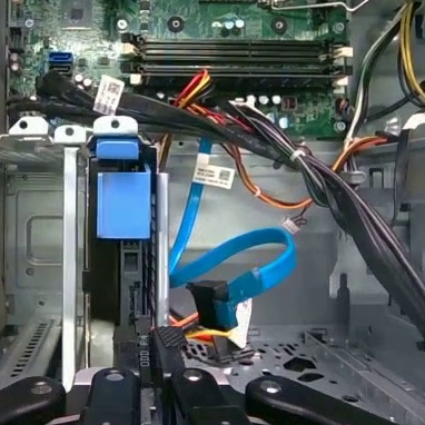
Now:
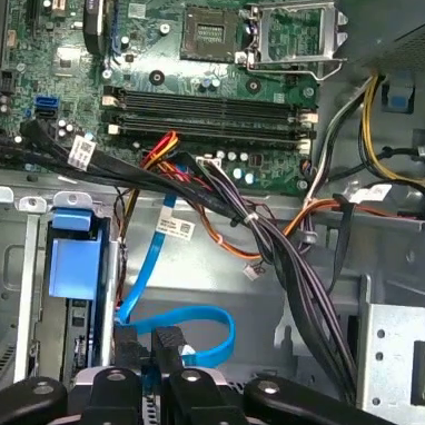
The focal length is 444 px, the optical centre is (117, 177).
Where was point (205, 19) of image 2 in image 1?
out of view
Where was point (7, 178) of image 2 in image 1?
hidden
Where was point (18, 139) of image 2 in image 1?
[33, 98]
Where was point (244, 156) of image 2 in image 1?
[276, 99]
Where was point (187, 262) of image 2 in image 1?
[222, 221]
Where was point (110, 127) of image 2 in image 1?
[132, 77]
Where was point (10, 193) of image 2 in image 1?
[43, 123]
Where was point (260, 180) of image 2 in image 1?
[295, 125]
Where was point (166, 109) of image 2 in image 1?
[188, 55]
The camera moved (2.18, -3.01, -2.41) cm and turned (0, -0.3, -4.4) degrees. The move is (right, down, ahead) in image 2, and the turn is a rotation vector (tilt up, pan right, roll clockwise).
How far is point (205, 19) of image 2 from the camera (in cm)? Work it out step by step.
Same point in image 1: out of view, so can't triangulate
Depth ≈ 34.2 cm
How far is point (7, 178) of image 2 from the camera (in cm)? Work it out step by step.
Same point in image 1: hidden, so can't triangulate
Depth ≈ 34.8 cm
